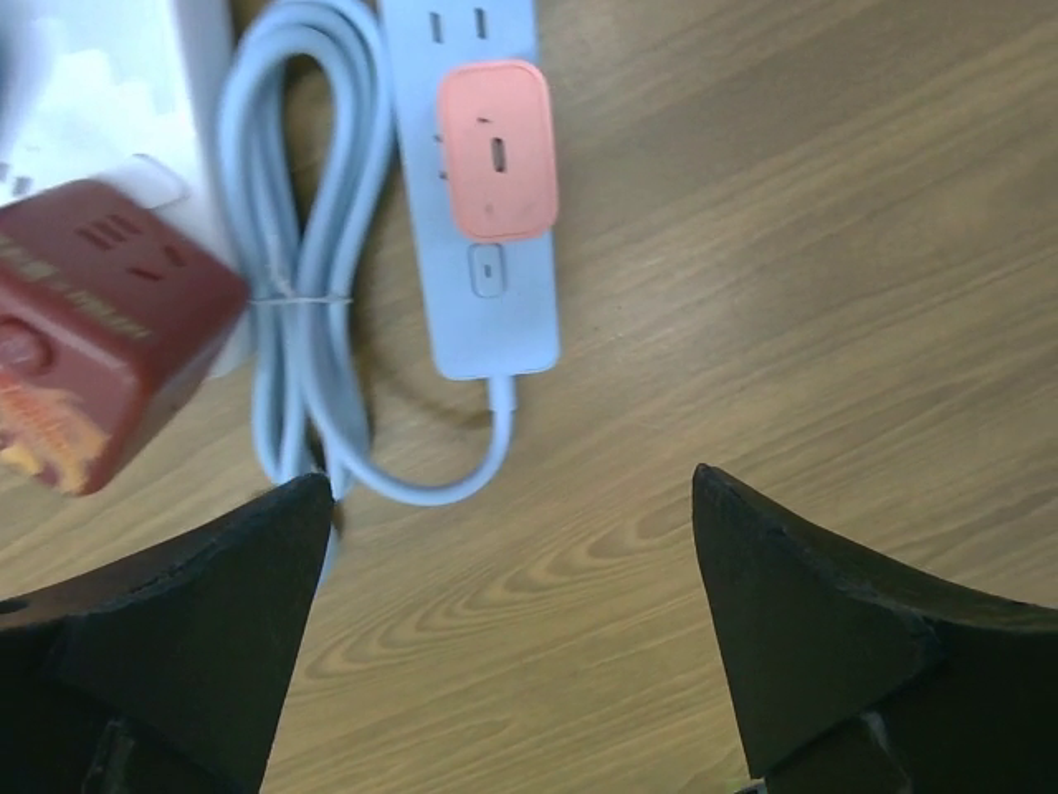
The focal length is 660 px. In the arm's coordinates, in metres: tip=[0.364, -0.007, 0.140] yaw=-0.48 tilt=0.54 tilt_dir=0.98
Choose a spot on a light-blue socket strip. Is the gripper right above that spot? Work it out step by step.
Light-blue socket strip: at (496, 315)
Where the gripper would land: (501, 374)
Error right in the picture ≈ -0.001 m
Error up in the picture ≈ 0.021 m
Picture right, in the arm's axes = (cos(yaw), sin(yaw)) = (cos(-0.48), sin(-0.48)) = (0.887, -0.462)
Picture up, in the arm's axes = (-sin(yaw), cos(yaw)) = (0.462, 0.887)
Move = error right × picture right + error up × picture up = -0.001 × (0.887, -0.462) + 0.021 × (0.462, 0.887) = (0.009, 0.019) m
Target = tip + move = (0.364, -0.007) + (0.009, 0.019) = (0.373, 0.012) m
Distance to move = √(0.009² + 0.019²) = 0.021 m
Lined up (within 0.02 m)? 0.021 ≥ 0.02, so no
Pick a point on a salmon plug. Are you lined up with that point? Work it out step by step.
Salmon plug: at (496, 146)
Where the gripper would land: (501, 374)
Error right in the picture ≈ 0.001 m
Error up in the picture ≈ 0.074 m
Picture right, in the arm's axes = (cos(yaw), sin(yaw)) = (cos(-0.48), sin(-0.48)) = (0.887, -0.462)
Picture up, in the arm's axes = (-sin(yaw), cos(yaw)) = (0.462, 0.887)
Move = error right × picture right + error up × picture up = 0.001 × (0.887, -0.462) + 0.074 × (0.462, 0.887) = (0.035, 0.065) m
Target = tip + move = (0.364, -0.007) + (0.035, 0.065) = (0.399, 0.058) m
Distance to move = √(0.035² + 0.065²) = 0.074 m
Lined up (within 0.02 m)? 0.074 ≥ 0.02, so no
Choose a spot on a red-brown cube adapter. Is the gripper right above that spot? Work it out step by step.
Red-brown cube adapter: at (100, 331)
Where the gripper would land: (501, 374)
Error right in the picture ≈ -0.092 m
Error up in the picture ≈ 0.036 m
Picture right, in the arm's axes = (cos(yaw), sin(yaw)) = (cos(-0.48), sin(-0.48)) = (0.887, -0.462)
Picture up, in the arm's axes = (-sin(yaw), cos(yaw)) = (0.462, 0.887)
Move = error right × picture right + error up × picture up = -0.092 × (0.887, -0.462) + 0.036 × (0.462, 0.887) = (-0.065, 0.074) m
Target = tip + move = (0.364, -0.007) + (-0.065, 0.074) = (0.299, 0.067) m
Distance to move = √((-0.065)² + 0.074²) = 0.098 m
Lined up (within 0.02 m)? 0.098 ≥ 0.02, so no
